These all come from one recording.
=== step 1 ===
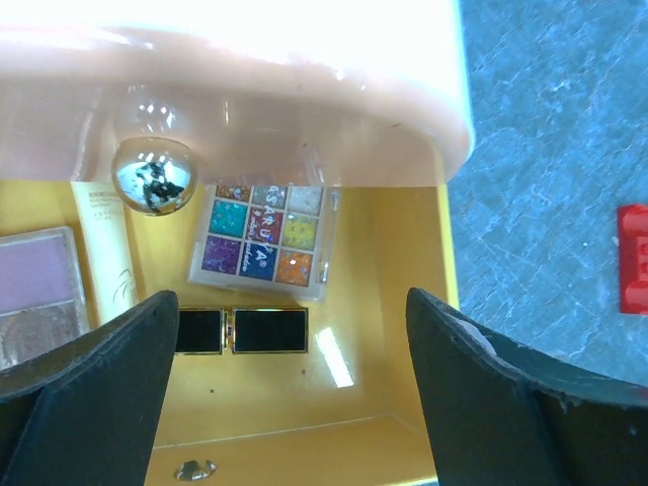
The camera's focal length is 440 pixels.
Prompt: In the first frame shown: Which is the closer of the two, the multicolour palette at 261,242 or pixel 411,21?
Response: Of the multicolour palette at 261,242 and pixel 411,21, the lower depth value goes to pixel 411,21.

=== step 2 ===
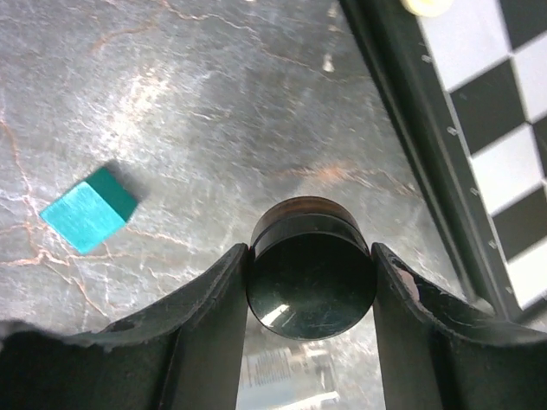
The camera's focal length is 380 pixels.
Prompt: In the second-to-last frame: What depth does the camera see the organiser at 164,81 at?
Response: From the lens, the organiser at 164,81 is about 8.7 centimeters away.

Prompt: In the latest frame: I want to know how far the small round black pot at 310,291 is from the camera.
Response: The range from the camera to the small round black pot at 310,291 is 12.4 centimeters.

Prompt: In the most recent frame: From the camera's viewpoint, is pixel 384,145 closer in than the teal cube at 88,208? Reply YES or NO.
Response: NO.

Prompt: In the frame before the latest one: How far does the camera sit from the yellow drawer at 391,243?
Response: The depth of the yellow drawer at 391,243 is 22.5 centimeters.

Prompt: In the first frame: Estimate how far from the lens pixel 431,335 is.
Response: Relative to the camera, pixel 431,335 sits at a depth of 12.3 centimeters.

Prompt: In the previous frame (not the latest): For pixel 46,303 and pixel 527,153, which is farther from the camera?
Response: Looking at pixel 46,303 and pixel 527,153, the one further back is pixel 527,153.

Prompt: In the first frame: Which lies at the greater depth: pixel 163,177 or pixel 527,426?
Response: Comparing pixel 527,426 and pixel 163,177, the more distant object is pixel 163,177.

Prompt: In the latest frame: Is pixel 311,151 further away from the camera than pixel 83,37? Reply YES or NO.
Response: YES.

